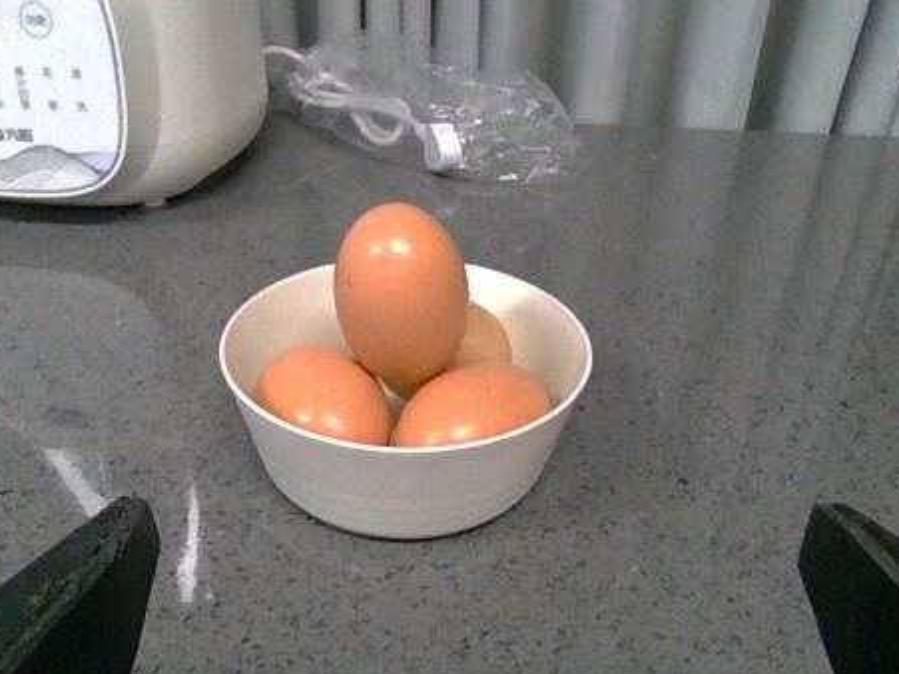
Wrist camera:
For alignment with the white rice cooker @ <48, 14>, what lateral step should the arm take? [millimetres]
left 180 mm
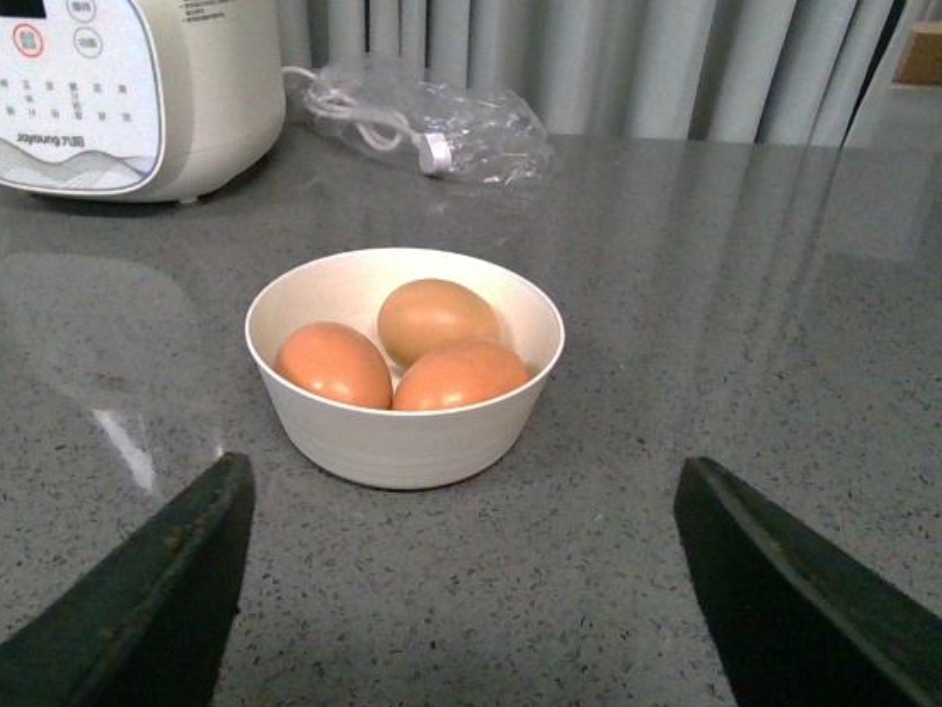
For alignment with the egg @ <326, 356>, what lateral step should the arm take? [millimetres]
left 34 mm
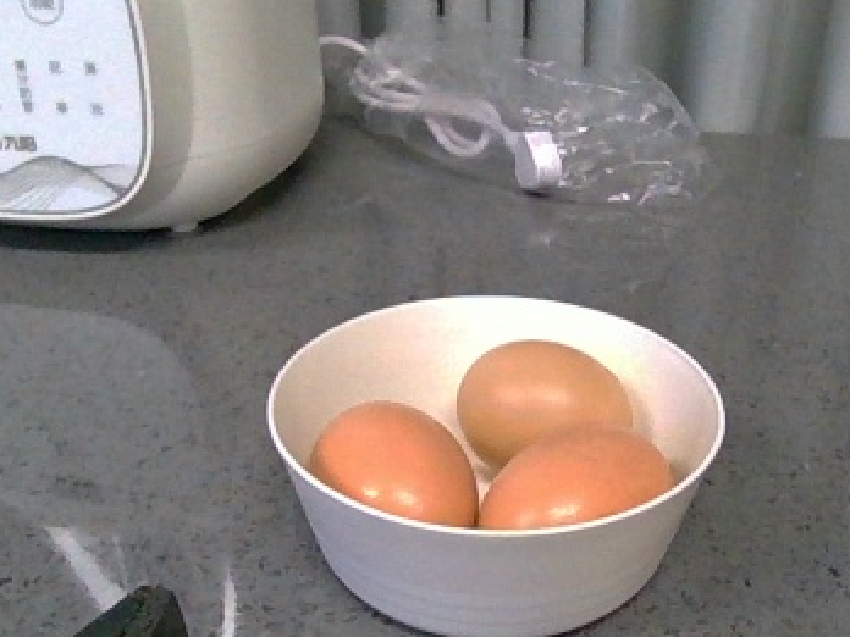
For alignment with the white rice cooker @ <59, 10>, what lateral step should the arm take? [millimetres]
left 177 mm
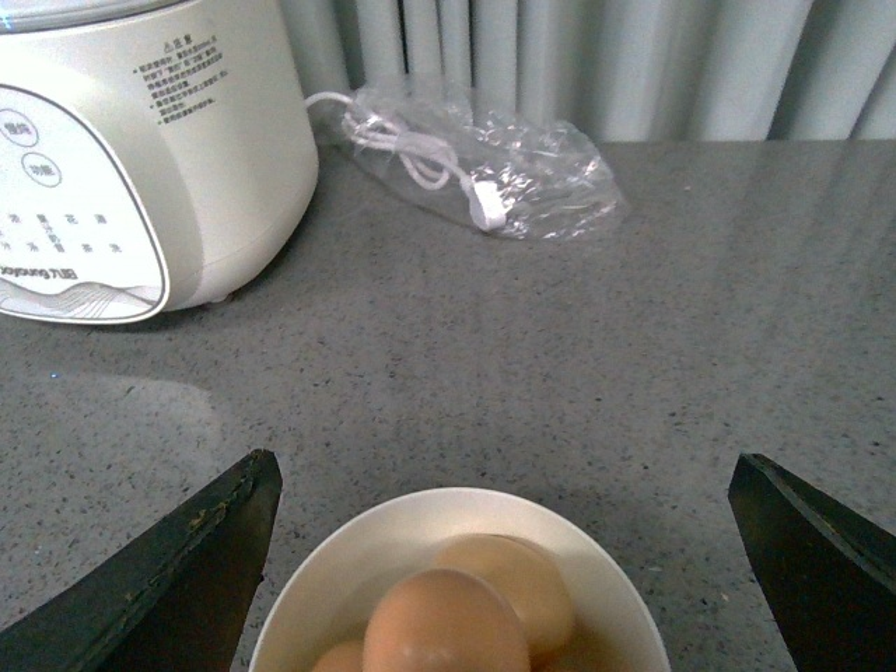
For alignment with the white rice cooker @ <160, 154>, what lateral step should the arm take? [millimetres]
left 144 mm
